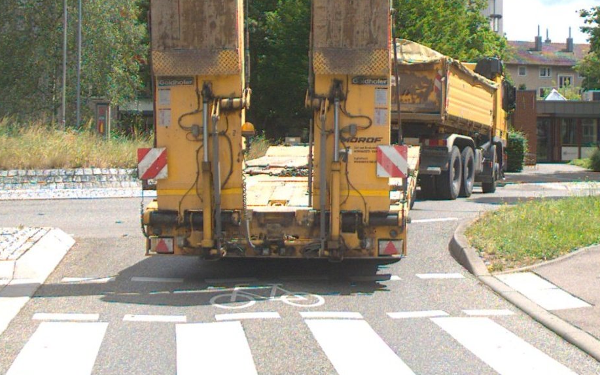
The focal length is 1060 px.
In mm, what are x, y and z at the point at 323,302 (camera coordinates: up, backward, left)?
(-940, -9231, -208)

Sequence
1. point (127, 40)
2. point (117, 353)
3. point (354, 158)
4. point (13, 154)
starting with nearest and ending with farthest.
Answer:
point (117, 353) → point (354, 158) → point (13, 154) → point (127, 40)

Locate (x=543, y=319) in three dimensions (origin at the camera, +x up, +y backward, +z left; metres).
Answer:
(-1.00, -8.48, -1.95)

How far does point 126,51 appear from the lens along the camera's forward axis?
186ft

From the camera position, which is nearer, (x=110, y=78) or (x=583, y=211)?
(x=583, y=211)

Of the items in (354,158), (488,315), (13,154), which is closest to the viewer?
(488,315)

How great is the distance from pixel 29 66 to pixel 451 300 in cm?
3873

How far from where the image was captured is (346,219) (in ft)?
32.2

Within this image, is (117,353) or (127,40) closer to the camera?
(117,353)

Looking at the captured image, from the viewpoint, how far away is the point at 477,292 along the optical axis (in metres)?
9.86

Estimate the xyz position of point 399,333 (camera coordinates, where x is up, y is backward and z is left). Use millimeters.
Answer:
(-1030, -7892, -741)

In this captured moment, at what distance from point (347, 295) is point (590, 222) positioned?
207 inches

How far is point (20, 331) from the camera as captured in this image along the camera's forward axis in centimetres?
786

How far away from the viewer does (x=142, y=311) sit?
8755 millimetres

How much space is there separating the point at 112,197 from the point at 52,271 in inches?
377

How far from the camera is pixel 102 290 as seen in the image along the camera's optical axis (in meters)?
9.84

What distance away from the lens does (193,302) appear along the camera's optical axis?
30.3ft

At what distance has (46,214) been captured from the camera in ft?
58.2

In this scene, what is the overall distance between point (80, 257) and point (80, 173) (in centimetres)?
1038

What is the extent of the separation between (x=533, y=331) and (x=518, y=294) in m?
1.61

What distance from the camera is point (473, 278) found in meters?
10.7

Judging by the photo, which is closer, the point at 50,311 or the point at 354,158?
the point at 50,311

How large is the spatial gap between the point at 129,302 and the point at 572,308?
147 inches
